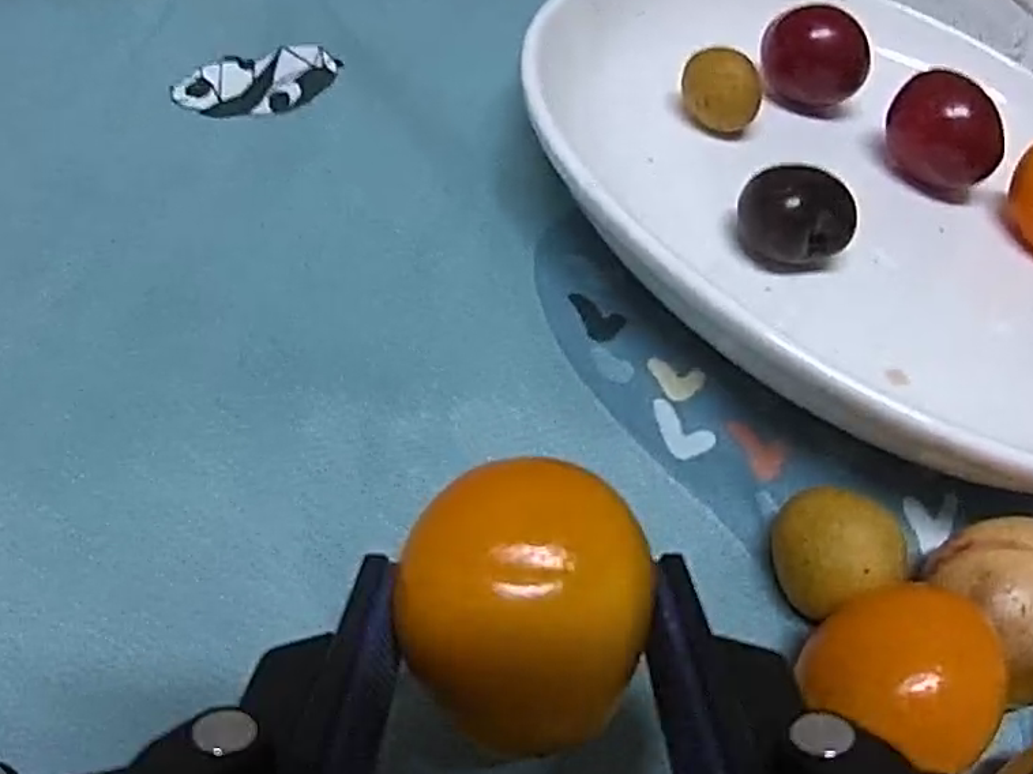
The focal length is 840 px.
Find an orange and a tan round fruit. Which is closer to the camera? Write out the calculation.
Orange: at (522, 594), depth: about 10.0 cm
Tan round fruit: at (1014, 570), depth: about 13.5 cm
Comparison: 10.0 < 13.5
Closer: orange
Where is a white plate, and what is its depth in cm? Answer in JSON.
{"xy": [916, 342], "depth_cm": 20.5}
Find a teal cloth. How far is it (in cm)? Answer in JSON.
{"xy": [121, 361], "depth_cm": 16.8}
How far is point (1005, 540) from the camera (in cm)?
14.1
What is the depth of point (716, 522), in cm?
16.2
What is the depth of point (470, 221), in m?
0.210
